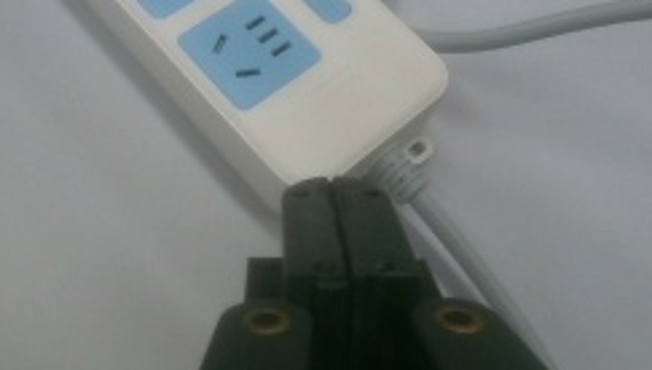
Q: What's the camera-distance offset of the surface at (548,274) beyond the surface at (285,143)?
A: 1.2 inches
Q: What's the camera-distance offset of the surface at (73,159) beyond the surface at (14,349)?
A: 1.0 inches
Q: depth from camera for the power strip @ (229,33)
A: 7.3 inches
Q: Estimate depth: the surface at (250,105).
A: 7.0 inches
Q: I want to know how far the surface at (205,269) is from the camera.
A: 7.3 inches
Q: Estimate depth: the surface at (382,25).
A: 7.8 inches
